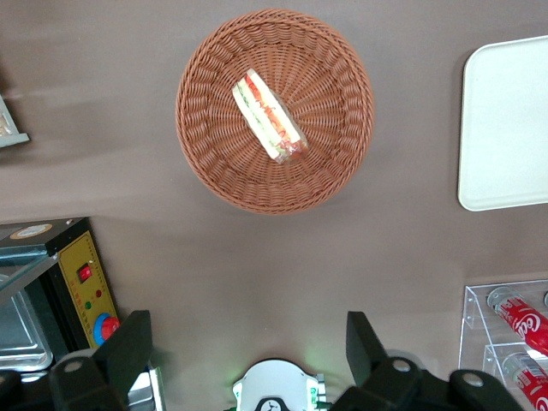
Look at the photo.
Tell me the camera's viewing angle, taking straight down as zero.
20 degrees
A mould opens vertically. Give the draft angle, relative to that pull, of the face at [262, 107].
47 degrees
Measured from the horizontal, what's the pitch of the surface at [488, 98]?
0 degrees
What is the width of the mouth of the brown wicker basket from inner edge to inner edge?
27.1 cm
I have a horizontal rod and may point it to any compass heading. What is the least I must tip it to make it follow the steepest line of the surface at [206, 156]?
59 degrees
